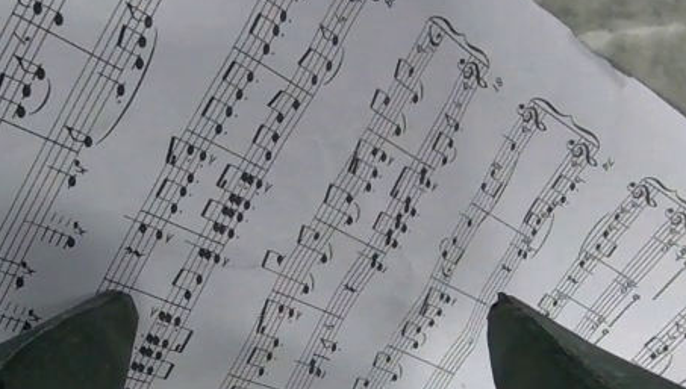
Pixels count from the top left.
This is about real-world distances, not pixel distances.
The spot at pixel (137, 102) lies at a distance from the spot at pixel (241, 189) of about 1.3in.
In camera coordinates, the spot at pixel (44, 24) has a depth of 5.0in.
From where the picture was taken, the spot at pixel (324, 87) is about 6.3in away.
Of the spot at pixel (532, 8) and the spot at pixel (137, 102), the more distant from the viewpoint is the spot at pixel (532, 8).
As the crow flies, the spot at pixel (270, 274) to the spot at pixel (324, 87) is 1.9in.
